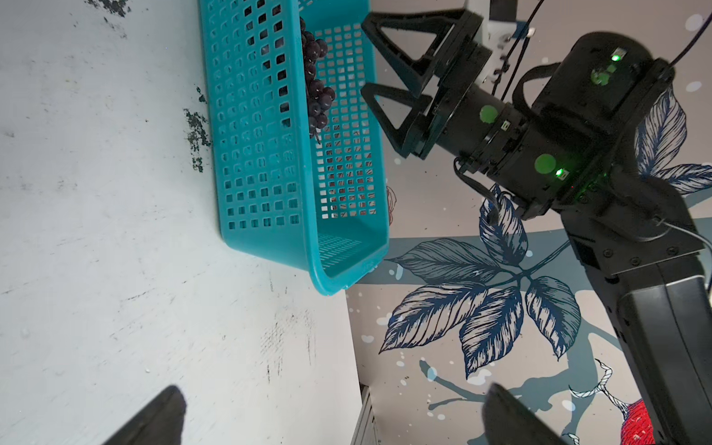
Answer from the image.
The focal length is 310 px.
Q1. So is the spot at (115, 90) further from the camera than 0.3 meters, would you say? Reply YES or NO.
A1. NO

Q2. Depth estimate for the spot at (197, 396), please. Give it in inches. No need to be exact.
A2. Somewhere near 9 inches.

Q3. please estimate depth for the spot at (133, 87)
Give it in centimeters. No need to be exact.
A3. That's 19 centimeters.

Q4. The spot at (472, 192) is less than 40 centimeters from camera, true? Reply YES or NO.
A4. NO

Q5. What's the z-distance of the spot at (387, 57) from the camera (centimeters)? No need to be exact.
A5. Looks like 25 centimeters.

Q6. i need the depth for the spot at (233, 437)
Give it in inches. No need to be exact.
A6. It's about 10 inches away.

